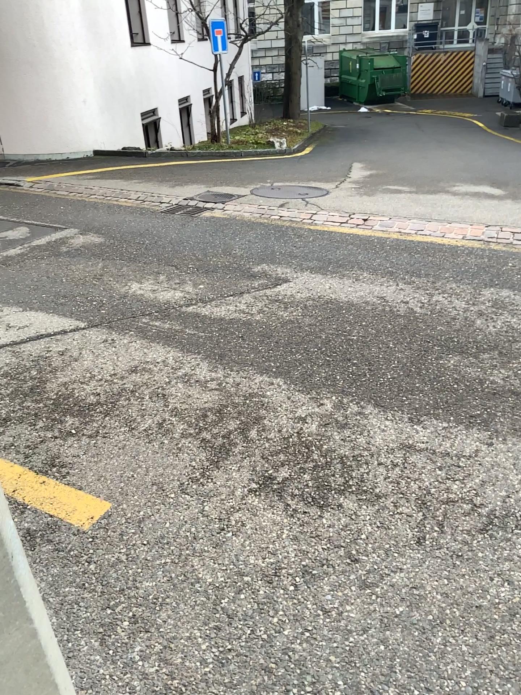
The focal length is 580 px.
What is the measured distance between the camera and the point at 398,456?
8.19 feet

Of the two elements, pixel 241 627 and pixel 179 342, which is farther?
pixel 179 342

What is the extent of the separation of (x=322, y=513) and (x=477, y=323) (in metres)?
2.02

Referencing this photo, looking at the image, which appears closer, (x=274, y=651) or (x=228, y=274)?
(x=274, y=651)

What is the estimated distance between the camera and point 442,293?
412cm

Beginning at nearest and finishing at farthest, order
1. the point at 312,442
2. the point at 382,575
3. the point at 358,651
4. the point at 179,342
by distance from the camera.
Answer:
the point at 358,651 → the point at 382,575 → the point at 312,442 → the point at 179,342

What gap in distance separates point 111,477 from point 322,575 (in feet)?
3.20

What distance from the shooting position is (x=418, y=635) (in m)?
1.74

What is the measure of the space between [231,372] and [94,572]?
1420 millimetres

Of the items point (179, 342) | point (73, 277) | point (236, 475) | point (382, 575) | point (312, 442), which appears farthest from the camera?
point (73, 277)

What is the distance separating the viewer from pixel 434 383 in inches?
120

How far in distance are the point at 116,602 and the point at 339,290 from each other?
283 cm

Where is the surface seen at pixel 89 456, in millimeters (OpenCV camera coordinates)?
(-745, 509, 2531)

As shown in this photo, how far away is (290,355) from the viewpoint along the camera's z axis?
10.9 ft

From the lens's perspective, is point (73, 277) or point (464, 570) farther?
point (73, 277)

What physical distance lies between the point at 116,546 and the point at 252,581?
51 centimetres

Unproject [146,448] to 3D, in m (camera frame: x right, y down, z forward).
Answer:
(-0.50, 0.48, 2.58)

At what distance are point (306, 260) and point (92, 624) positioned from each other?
3483 millimetres

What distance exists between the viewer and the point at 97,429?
2715mm

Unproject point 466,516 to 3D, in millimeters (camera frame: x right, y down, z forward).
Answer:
(780, 661, 2170)

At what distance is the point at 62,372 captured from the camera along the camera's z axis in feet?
10.5

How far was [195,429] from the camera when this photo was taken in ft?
8.87

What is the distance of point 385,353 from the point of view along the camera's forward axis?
334cm
